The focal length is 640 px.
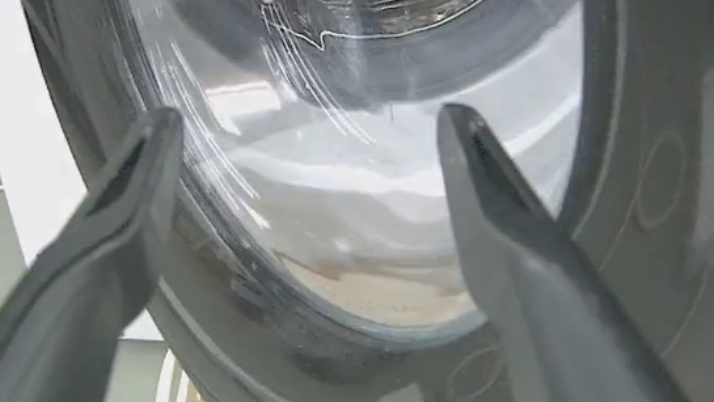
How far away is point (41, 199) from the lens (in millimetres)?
546

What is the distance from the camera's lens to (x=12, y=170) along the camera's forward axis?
52.6 centimetres

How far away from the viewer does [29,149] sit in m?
0.512

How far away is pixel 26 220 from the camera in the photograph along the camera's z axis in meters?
0.564
